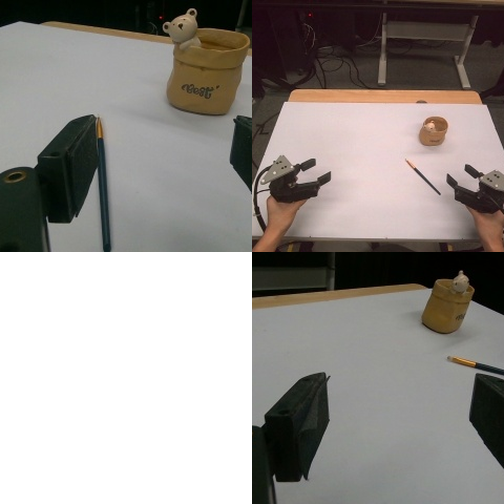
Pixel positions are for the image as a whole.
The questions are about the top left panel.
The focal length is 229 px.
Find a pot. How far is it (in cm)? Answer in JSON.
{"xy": [206, 70], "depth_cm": 22.8}
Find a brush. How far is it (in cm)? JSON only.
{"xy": [102, 184], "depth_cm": 19.1}
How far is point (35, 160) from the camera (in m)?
0.22
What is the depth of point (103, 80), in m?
0.34
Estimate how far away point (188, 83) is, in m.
0.24
